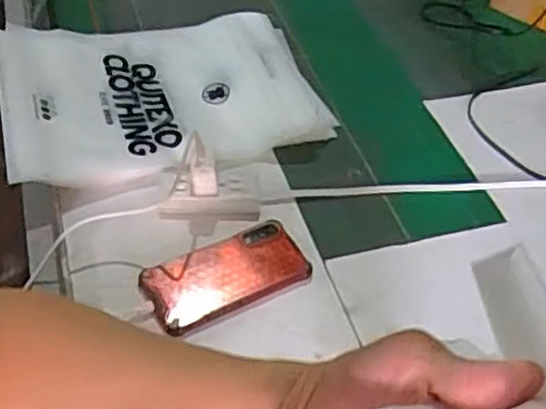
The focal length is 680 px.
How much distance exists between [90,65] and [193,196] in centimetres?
27.0

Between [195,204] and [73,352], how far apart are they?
38.5 centimetres

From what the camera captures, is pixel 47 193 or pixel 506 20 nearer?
pixel 47 193

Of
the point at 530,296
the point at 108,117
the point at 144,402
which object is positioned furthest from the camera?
the point at 108,117

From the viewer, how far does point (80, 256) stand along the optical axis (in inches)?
28.03

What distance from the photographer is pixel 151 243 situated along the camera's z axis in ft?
2.385

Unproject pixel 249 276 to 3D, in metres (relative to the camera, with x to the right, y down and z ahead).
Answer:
(-0.024, 0.073, 0.698)

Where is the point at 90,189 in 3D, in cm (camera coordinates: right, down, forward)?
(-20.2, -1.7, 75.5)

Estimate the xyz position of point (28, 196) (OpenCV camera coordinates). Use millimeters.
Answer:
(-269, -9, 753)

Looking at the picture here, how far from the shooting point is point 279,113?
862 millimetres

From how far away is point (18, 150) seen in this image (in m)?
0.751

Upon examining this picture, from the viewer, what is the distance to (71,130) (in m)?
0.801

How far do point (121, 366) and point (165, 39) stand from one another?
66.0cm

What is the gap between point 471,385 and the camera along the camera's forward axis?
0.968ft

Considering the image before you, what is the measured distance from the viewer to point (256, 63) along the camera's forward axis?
0.916 meters

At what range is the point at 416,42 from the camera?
1.044m

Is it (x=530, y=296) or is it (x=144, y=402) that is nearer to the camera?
(x=530, y=296)

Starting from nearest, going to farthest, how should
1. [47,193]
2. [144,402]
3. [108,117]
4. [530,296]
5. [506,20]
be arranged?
[530,296], [144,402], [47,193], [108,117], [506,20]

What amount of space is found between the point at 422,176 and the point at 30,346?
0.558 meters

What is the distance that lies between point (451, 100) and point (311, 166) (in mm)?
252

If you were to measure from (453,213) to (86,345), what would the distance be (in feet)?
1.798

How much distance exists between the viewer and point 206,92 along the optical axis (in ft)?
2.901
